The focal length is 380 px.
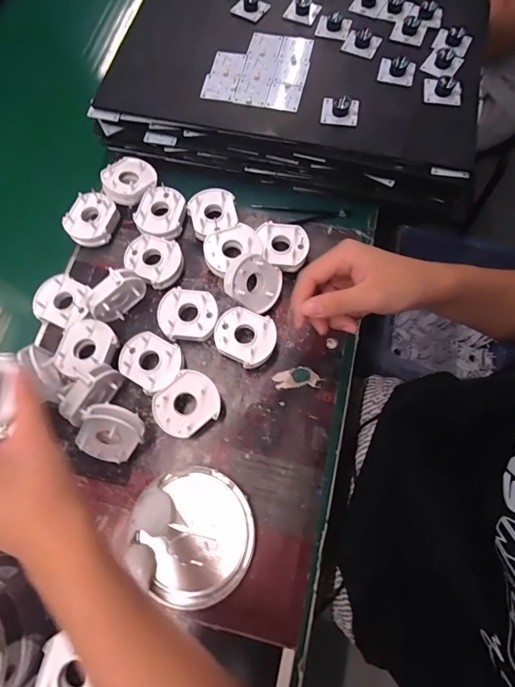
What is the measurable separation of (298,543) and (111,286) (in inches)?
13.54

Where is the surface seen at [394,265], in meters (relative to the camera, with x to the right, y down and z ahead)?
(0.120, -0.069, 0.337)

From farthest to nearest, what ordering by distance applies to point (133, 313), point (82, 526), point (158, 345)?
point (133, 313) > point (158, 345) > point (82, 526)

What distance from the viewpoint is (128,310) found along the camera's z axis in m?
0.476

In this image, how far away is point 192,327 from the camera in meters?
0.443

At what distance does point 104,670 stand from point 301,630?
0.219m

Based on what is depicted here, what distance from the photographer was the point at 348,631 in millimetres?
552

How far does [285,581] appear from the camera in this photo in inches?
15.44

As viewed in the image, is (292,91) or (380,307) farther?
(292,91)

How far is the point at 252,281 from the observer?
0.484 metres

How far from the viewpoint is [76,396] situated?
38.9 cm

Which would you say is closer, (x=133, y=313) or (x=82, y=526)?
(x=82, y=526)

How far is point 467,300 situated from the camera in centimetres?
36.6

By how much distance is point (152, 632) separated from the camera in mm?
256

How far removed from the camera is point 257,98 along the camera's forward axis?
485 mm

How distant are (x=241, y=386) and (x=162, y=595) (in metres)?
0.226

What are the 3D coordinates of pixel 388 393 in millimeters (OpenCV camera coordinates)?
(211, 80, 628)

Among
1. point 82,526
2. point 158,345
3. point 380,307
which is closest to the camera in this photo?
point 82,526

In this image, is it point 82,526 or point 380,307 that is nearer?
point 82,526

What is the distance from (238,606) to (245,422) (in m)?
0.181

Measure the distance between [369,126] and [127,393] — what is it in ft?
1.442

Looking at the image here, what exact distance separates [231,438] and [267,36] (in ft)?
1.767

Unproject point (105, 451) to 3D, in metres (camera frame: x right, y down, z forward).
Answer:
(-0.166, 0.116, 0.410)
